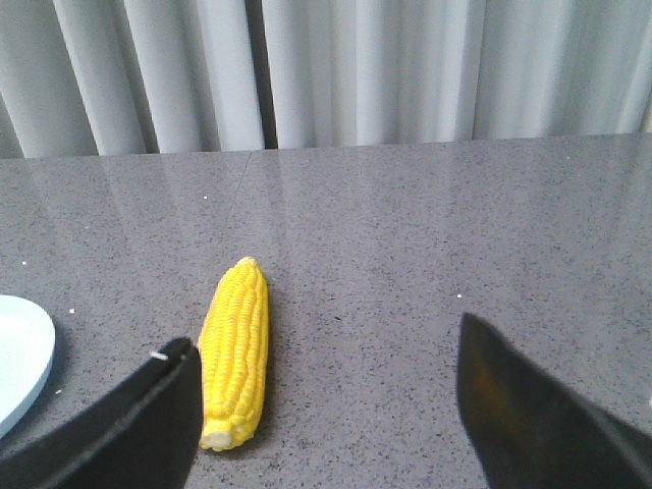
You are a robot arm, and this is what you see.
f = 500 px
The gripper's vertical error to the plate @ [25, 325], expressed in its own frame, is 14.1cm down.
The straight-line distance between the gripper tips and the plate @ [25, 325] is 37.8cm.
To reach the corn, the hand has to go left.
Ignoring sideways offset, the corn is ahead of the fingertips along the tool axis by 18.4cm.
